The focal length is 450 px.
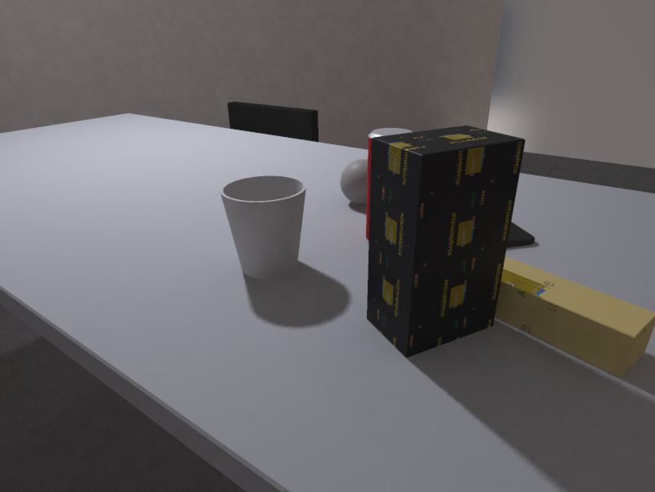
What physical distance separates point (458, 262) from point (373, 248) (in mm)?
68

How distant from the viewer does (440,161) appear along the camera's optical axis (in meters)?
0.299

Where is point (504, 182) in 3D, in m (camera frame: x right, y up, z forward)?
(0.131, 0.047, 0.334)

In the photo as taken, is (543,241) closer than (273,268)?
No

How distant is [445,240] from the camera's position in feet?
1.081

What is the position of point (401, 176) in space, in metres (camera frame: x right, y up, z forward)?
(0.052, 0.048, 0.315)

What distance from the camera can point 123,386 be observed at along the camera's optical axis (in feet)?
1.167

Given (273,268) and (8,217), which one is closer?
(273,268)

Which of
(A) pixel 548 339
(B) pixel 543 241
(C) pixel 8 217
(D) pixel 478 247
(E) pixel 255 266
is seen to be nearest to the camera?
(D) pixel 478 247

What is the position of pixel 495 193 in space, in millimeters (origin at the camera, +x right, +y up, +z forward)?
(125, 39, 334)

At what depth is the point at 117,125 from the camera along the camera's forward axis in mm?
1301

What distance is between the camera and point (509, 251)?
0.531 metres

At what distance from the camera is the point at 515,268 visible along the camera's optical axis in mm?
414

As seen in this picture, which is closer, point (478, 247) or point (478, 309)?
point (478, 247)

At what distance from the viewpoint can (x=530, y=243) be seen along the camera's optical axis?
1.782 feet

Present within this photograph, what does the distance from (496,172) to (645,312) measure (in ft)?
0.533

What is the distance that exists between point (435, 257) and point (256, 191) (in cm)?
24.8

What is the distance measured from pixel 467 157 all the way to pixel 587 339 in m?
0.174

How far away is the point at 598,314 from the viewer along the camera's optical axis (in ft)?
1.136

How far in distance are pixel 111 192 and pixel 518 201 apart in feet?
2.142

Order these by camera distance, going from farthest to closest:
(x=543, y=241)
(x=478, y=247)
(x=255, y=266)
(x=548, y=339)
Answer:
(x=543, y=241)
(x=255, y=266)
(x=548, y=339)
(x=478, y=247)

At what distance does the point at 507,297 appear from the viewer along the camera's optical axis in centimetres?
39.4

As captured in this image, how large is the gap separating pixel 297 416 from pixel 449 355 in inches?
5.27
